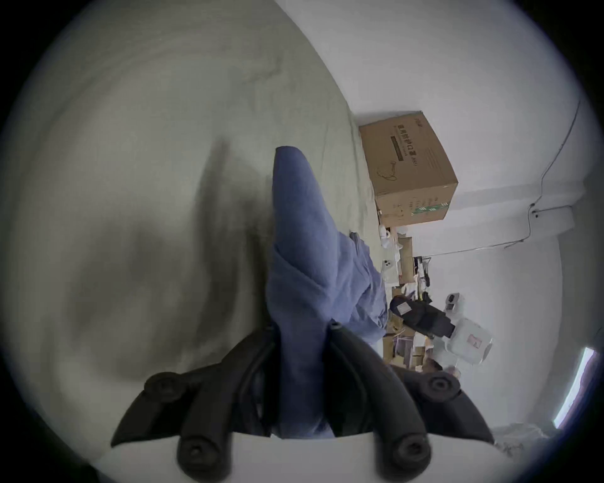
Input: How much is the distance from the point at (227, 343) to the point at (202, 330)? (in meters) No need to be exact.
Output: 0.02 m
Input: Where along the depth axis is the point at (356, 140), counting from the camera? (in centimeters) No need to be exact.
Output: 72 cm
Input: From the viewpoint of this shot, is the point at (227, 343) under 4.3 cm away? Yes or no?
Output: no
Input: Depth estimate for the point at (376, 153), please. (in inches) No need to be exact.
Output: 38 in
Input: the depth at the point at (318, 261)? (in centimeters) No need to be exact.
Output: 9 cm
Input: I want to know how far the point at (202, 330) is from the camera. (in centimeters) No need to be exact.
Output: 8 cm
